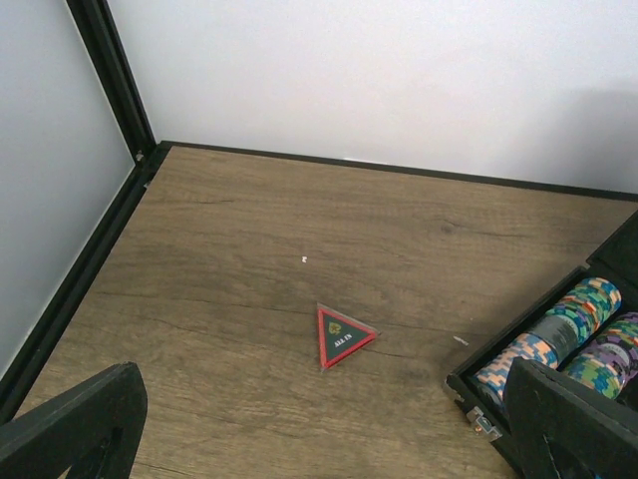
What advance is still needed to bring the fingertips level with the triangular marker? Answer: Approx. 23.3 centimeters.
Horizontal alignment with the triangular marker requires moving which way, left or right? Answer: Right, judging by the image.
